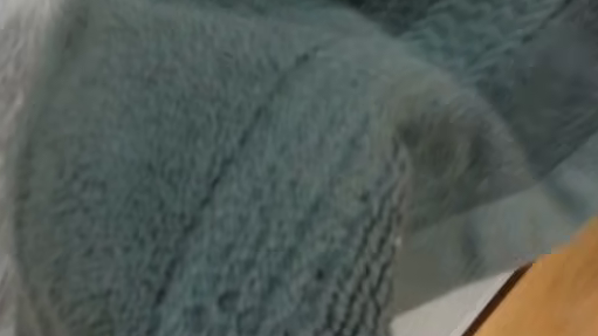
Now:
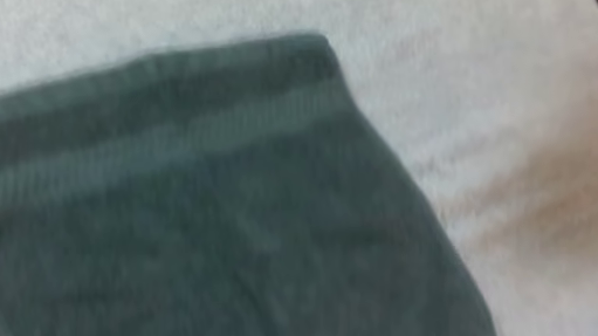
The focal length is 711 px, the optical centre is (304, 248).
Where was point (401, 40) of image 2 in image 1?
out of view
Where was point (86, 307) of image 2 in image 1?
out of view
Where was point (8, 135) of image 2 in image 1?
out of view
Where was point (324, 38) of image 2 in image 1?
out of view
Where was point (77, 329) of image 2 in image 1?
out of view
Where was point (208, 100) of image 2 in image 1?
out of view
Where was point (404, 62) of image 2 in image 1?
out of view
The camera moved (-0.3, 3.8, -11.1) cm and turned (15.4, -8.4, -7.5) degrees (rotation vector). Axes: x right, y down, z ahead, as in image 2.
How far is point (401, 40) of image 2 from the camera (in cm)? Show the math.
Match in image 1: out of view, so can't triangulate
Depth ≈ 54.5 cm
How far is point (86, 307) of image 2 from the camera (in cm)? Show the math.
Match in image 1: out of view, so can't triangulate
Depth ≈ 38.6 cm
